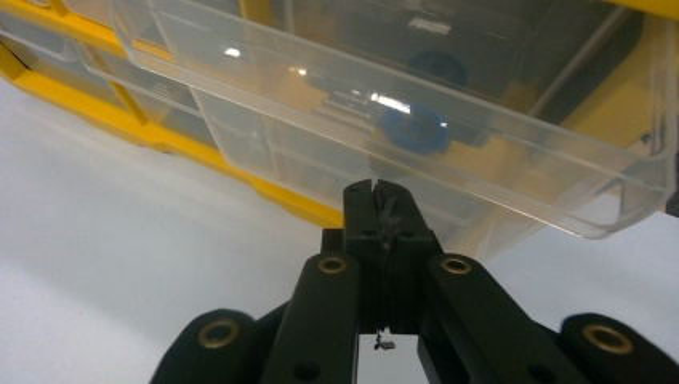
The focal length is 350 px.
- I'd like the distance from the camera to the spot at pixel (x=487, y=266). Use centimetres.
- About 25.9 centimetres
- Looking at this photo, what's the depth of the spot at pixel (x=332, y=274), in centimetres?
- About 7.1 centimetres
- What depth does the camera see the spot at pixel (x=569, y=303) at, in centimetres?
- About 24.8 centimetres
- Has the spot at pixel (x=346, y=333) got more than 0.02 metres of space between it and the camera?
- Yes
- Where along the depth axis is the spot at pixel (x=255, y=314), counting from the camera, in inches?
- About 9.4 inches
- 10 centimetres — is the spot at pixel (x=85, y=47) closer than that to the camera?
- No
